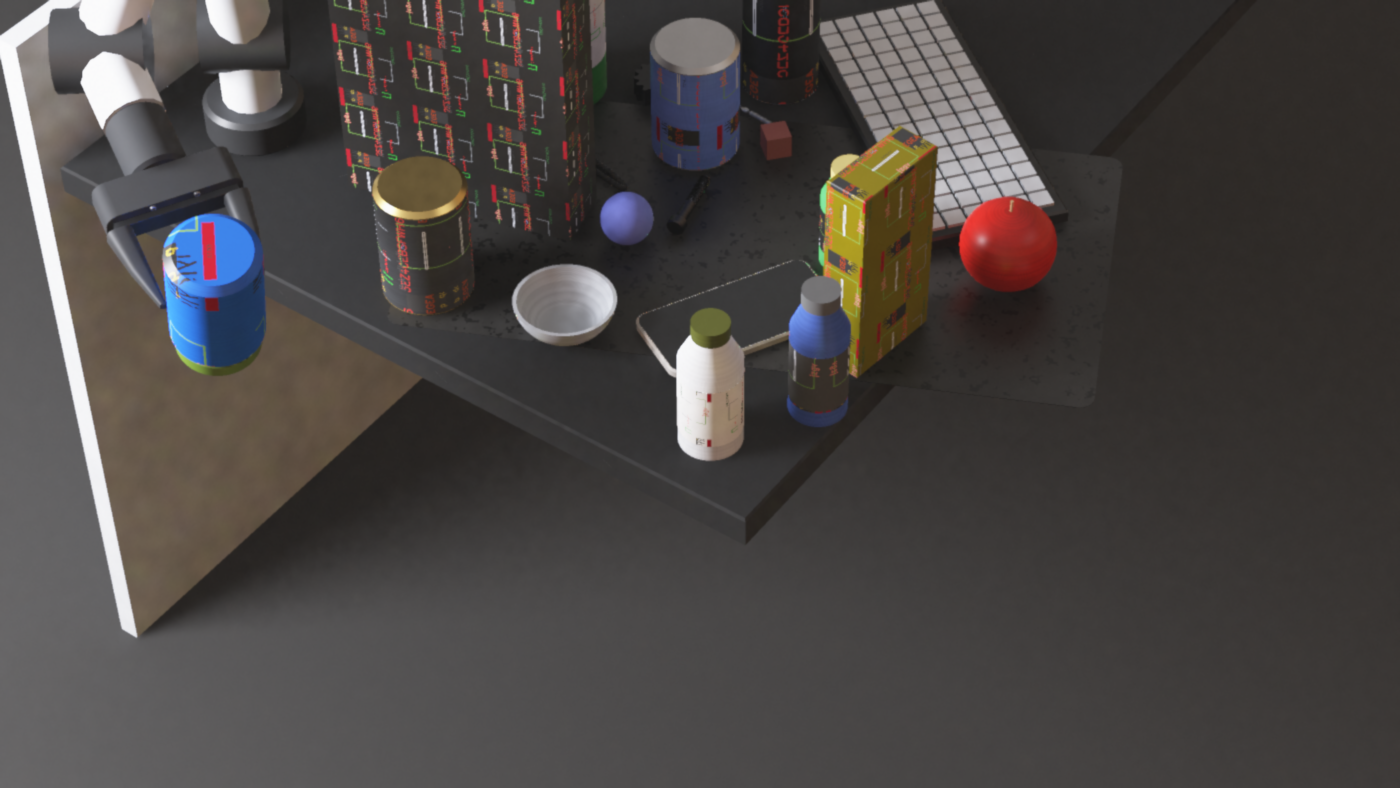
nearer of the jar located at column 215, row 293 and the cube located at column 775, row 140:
the jar
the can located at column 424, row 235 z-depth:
235 centimetres
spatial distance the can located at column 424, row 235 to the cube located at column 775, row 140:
34 centimetres
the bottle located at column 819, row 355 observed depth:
228 centimetres
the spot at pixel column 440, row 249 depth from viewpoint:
237 centimetres
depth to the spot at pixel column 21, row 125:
253 centimetres
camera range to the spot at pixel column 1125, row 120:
259 centimetres
